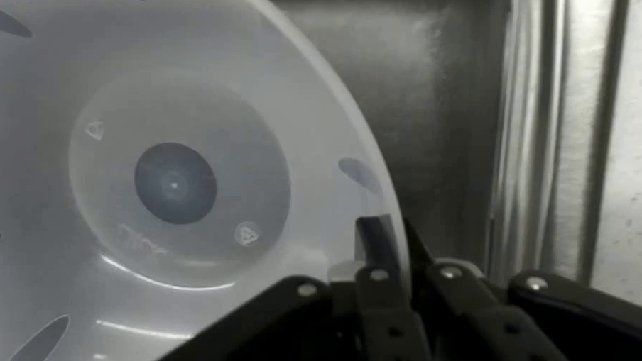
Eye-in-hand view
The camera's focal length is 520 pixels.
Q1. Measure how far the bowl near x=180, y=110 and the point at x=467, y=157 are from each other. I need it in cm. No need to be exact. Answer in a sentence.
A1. My estimate is 20 centimetres.

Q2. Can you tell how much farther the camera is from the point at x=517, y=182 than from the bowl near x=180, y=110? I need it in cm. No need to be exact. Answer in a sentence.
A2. I'd say 6 centimetres.

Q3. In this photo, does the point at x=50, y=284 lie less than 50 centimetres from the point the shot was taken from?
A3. yes

